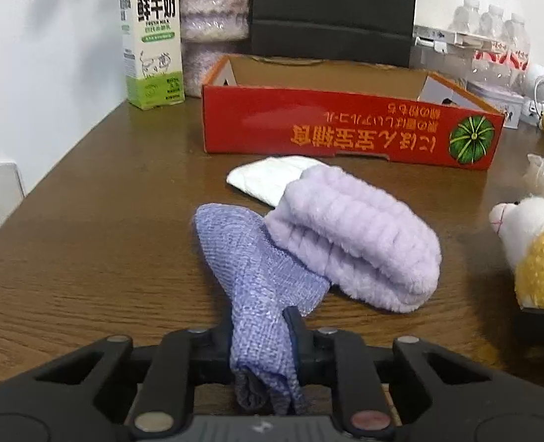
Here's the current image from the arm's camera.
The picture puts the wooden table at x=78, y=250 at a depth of 23.1 cm.
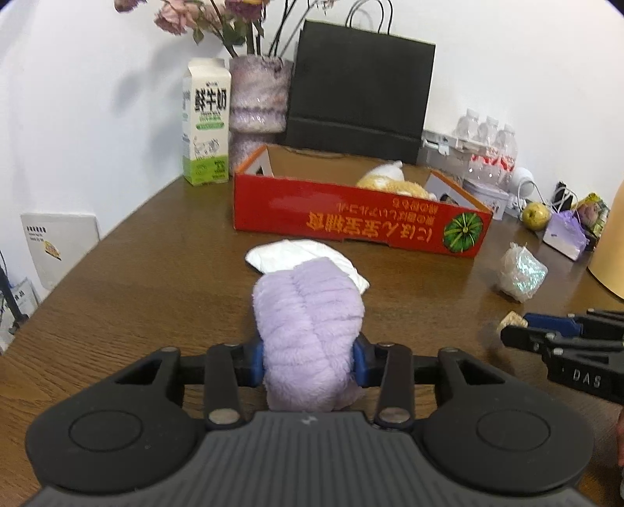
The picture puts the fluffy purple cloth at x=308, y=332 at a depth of 12.1 cm.
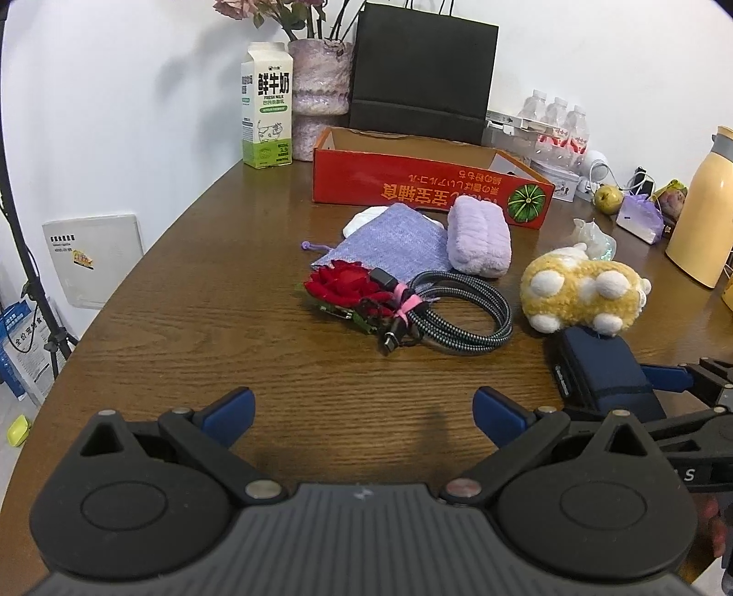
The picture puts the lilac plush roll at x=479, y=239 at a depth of 28.0 cm.
